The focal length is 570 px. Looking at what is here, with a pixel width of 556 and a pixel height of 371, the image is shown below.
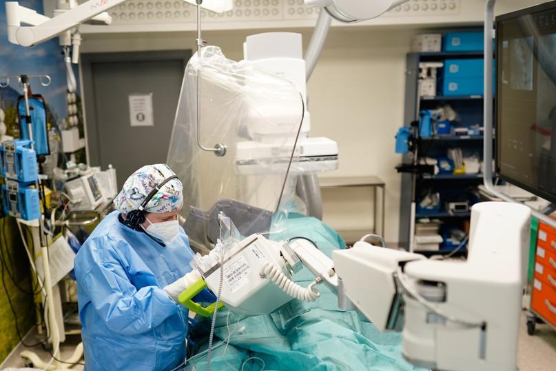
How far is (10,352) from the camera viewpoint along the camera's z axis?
3.58 m

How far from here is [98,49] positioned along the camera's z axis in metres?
5.12

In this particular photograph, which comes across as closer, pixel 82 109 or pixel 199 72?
pixel 199 72

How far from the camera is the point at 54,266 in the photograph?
3.52 meters

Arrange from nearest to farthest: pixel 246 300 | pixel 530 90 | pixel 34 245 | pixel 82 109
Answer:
pixel 246 300, pixel 530 90, pixel 34 245, pixel 82 109

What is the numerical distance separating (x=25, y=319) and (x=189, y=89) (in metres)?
2.36

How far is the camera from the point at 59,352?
142 inches

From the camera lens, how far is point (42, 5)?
452 cm

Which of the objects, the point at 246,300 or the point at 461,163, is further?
the point at 461,163

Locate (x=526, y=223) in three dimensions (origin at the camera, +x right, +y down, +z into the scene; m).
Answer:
(0.41, 0.06, 0.96)

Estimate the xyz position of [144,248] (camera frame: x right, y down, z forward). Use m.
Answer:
(-0.51, 0.24, 2.15)

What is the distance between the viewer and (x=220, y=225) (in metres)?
2.06

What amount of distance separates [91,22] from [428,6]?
272 cm

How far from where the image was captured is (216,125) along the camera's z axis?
7.78 feet

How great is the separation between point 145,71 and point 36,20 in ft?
6.60

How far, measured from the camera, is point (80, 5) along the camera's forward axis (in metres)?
2.87

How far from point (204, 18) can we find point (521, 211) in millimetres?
4018

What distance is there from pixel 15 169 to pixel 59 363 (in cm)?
127

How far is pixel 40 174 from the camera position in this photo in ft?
11.2

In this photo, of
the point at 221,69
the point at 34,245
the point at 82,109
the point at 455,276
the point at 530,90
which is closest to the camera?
the point at 455,276

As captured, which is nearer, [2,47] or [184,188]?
[184,188]

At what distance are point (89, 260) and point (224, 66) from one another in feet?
3.24

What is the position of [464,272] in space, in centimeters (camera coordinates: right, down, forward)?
(26, 12, 79)
